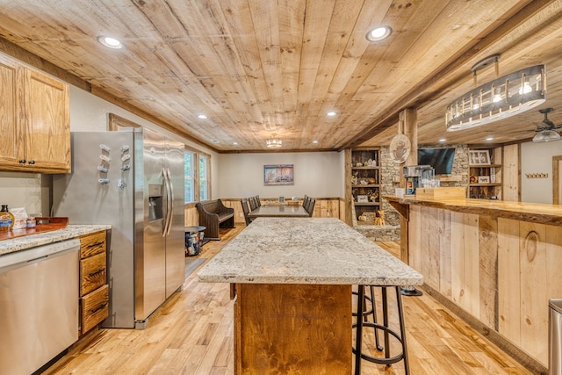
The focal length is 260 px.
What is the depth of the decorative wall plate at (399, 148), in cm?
351.4
